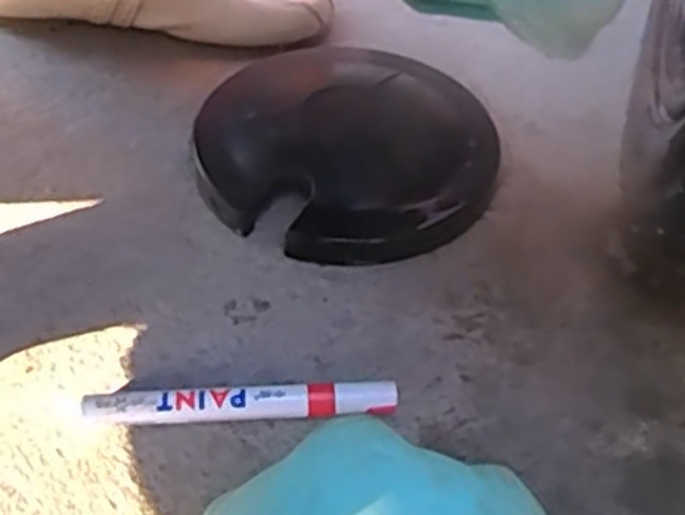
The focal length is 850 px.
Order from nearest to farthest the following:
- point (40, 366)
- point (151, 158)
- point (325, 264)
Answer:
1. point (40, 366)
2. point (325, 264)
3. point (151, 158)

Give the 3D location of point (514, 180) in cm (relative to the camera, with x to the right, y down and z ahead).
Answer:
(10.4, -4.6, 51.2)

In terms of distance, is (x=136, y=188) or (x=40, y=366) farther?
(x=136, y=188)

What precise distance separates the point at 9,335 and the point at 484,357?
0.783 ft

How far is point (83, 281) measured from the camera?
455 millimetres

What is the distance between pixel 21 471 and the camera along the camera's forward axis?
0.379m

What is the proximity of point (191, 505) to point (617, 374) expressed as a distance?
216 mm

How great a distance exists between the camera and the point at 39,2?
1.925ft

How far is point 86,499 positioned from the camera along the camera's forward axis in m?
0.370

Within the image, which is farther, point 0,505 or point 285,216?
point 285,216

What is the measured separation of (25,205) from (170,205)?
0.082 meters

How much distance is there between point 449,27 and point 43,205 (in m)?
0.317

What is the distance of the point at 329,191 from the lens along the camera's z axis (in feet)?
1.563

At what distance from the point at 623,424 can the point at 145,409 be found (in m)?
0.224

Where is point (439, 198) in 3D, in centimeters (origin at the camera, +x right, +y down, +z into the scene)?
(5.5, -3.4, 48.6)

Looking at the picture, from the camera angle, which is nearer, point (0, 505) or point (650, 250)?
point (0, 505)

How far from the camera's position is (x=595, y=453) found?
0.389m

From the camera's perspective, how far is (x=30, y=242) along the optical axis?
47.3cm

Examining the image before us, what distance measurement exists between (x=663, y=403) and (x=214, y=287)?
0.774 feet

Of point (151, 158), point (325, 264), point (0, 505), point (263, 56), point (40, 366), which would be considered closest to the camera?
point (0, 505)

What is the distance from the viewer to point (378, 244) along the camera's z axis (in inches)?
18.52

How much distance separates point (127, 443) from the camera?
1.286 ft

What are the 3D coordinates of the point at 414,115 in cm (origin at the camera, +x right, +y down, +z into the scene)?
(4.3, -8.5, 51.7)
